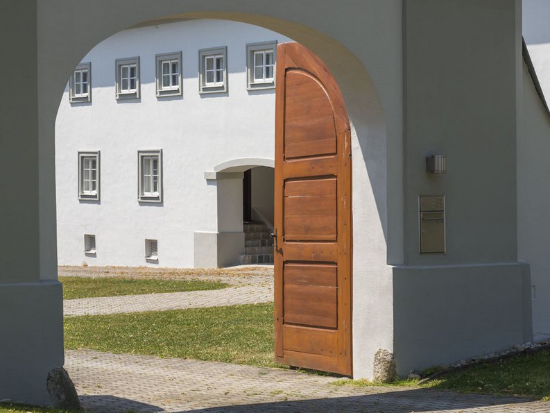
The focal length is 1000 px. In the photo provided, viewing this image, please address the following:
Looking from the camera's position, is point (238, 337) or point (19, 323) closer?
point (19, 323)

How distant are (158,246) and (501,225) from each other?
59.4ft

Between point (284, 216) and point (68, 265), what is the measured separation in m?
21.0

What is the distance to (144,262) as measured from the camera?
91.7 feet

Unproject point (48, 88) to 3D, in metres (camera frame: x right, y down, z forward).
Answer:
(-1.60, -0.83, 7.06)

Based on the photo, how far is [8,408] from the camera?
654 centimetres

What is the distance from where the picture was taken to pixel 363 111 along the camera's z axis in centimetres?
948

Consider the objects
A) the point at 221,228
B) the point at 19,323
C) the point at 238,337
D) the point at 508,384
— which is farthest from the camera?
the point at 221,228

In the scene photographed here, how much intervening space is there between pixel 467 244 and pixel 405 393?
76.9 inches

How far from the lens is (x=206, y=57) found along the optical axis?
1030 inches

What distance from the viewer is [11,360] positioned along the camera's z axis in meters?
6.88

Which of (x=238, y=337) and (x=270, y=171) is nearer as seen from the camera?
(x=238, y=337)

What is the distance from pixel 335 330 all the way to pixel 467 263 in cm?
149

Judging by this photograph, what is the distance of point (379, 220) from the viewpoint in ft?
30.7

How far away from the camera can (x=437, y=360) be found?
31.4ft

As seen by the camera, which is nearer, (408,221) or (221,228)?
(408,221)

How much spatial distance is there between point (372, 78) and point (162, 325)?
6.05m

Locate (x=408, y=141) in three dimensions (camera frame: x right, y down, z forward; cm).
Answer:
(127, -62, 944)

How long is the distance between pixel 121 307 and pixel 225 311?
2281 mm

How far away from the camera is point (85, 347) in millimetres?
11940

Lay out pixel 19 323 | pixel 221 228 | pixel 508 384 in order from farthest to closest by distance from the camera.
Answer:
pixel 221 228
pixel 508 384
pixel 19 323

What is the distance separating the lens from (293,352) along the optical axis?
10235mm

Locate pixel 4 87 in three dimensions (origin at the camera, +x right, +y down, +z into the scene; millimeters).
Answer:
(-1869, -824, 6899)
